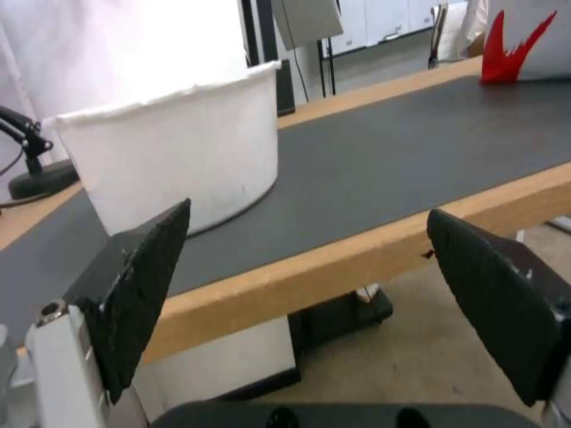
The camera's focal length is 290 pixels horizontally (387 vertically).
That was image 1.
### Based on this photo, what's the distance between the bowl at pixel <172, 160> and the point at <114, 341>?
Around 17.8 cm.

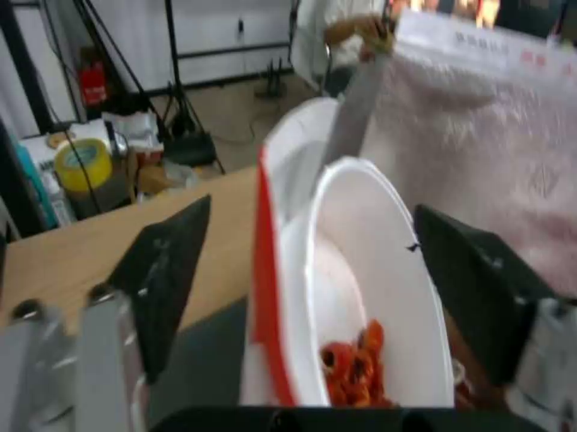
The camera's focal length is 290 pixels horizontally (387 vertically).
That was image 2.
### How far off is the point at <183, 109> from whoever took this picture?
Around 218.1 cm.

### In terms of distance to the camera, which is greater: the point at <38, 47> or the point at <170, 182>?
The point at <170, 182>.

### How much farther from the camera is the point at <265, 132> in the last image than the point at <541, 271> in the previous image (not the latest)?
238.4 cm.

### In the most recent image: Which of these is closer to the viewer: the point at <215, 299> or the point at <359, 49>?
The point at <215, 299>.

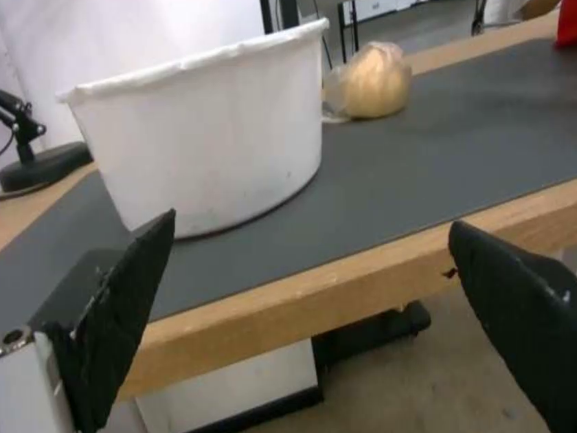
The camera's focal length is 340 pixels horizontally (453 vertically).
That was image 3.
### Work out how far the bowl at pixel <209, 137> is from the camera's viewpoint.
Around 23.0 cm.

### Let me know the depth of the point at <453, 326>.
Around 123.0 cm.

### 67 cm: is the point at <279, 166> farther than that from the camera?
No.

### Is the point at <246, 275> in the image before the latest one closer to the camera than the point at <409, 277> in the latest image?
No.

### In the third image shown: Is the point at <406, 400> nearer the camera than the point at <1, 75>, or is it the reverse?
The point at <1, 75>.

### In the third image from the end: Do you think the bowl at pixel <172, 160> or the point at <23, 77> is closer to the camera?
The bowl at pixel <172, 160>.

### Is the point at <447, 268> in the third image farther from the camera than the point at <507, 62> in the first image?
No.

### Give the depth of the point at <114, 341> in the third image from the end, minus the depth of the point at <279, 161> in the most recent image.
-19.3 cm.

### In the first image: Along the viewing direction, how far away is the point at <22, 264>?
Around 29.0 cm.

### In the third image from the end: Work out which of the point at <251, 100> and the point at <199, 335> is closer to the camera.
The point at <199, 335>.

